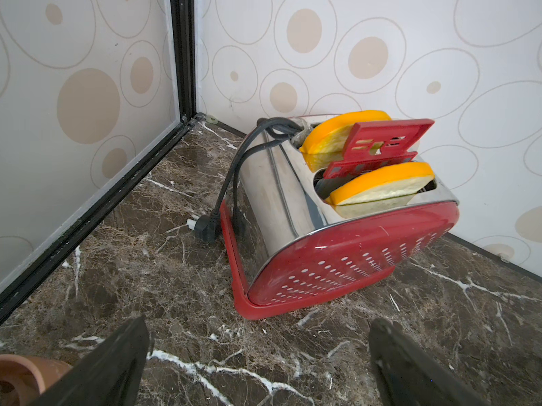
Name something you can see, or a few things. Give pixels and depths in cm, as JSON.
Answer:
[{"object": "red toaster", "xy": [336, 245], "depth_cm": 19.6}, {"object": "terracotta pot", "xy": [2, 369], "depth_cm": 16.4}]

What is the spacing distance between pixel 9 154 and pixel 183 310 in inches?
10.76

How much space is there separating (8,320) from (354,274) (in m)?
0.409

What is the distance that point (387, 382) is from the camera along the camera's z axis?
8.5 centimetres

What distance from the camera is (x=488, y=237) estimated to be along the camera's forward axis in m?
0.530

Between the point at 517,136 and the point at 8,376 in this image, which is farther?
the point at 517,136

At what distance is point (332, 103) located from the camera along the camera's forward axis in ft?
1.455

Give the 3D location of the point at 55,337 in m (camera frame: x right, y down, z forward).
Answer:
(-0.254, 0.148, 0.248)

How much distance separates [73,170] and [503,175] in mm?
729

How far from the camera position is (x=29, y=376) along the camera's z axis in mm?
170

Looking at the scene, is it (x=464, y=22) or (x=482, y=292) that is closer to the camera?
(x=464, y=22)

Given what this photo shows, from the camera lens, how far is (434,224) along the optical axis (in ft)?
0.787

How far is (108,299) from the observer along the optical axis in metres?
0.282

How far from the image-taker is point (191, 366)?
0.271m

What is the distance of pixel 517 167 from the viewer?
1.381ft

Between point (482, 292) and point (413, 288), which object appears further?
point (482, 292)

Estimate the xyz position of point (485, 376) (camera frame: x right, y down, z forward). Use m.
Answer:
(0.319, 0.243, 0.365)

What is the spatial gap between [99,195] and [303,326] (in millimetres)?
413
